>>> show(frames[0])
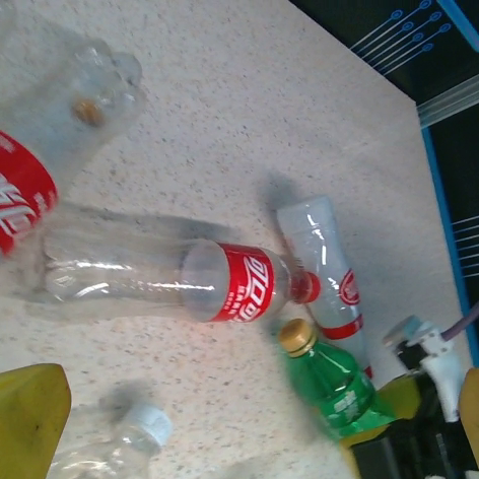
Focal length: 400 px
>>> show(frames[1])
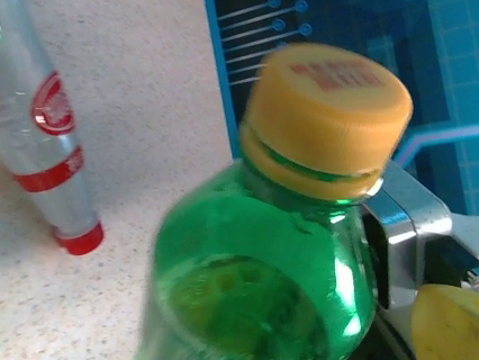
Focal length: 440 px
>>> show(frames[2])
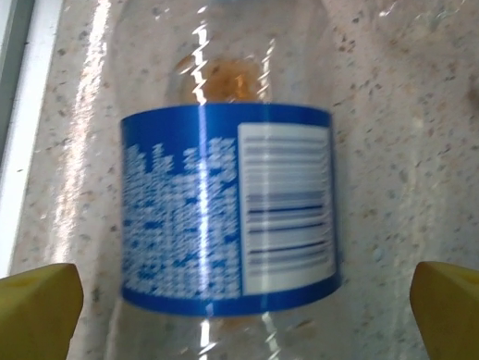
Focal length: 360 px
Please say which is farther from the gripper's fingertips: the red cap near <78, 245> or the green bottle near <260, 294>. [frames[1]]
The red cap

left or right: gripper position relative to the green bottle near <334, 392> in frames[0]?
Left

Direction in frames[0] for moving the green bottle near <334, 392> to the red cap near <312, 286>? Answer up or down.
Up

